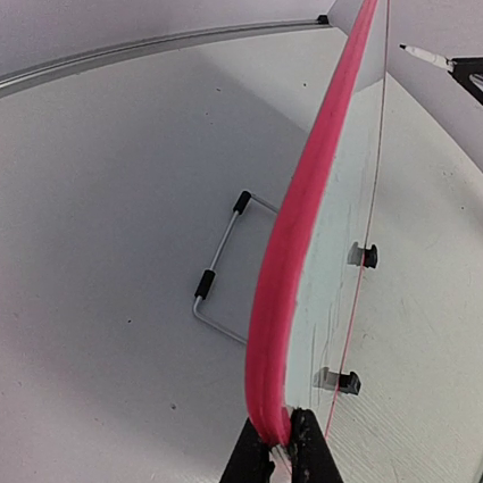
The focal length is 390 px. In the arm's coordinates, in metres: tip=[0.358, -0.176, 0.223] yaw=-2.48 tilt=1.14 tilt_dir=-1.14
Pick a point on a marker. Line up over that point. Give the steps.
Marker: pixel (425, 55)
Going straight down, the gripper lands at: (160, 450)
Error right in the image ~ 0.134 m
Error up in the image ~ 0.292 m
Image right, in the arm's axes = (cos(yaw), sin(yaw)) = (cos(-2.48), sin(-2.48)) = (-0.789, -0.614)
Image up, in the arm's axes = (-sin(yaw), cos(yaw)) = (0.614, -0.789)
Move = error right * image right + error up * image up = 0.134 * (-0.789, -0.614) + 0.292 * (0.614, -0.789) = (0.074, -0.313) m
New position = tip + move = (0.358, -0.176) + (0.074, -0.313) = (0.432, -0.489) m
Distance to move = sqrt(0.074**2 + (-0.313)**2) = 0.322 m
Lined up before the move (within 0.02 m)? 0.322 >= 0.02, so no
